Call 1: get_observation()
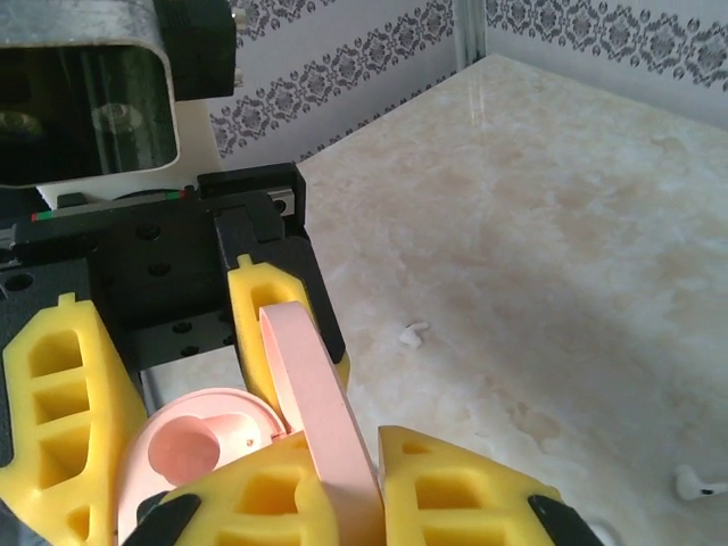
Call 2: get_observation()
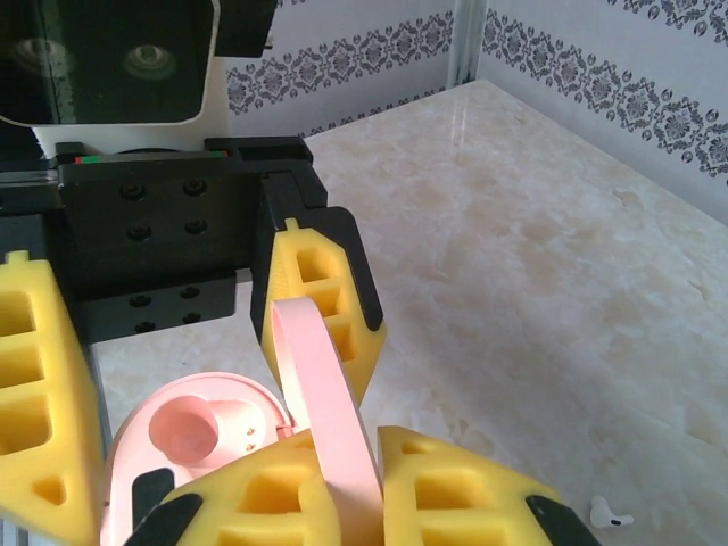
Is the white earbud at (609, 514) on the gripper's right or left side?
Right
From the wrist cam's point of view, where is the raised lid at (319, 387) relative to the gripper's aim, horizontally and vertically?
Left 0.3 in, up 0.9 in
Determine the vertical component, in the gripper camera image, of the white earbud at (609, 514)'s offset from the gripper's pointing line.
Down 9.0 in
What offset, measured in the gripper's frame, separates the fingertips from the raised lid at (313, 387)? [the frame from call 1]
Left 0.4 in, up 0.9 in, back 0.3 in
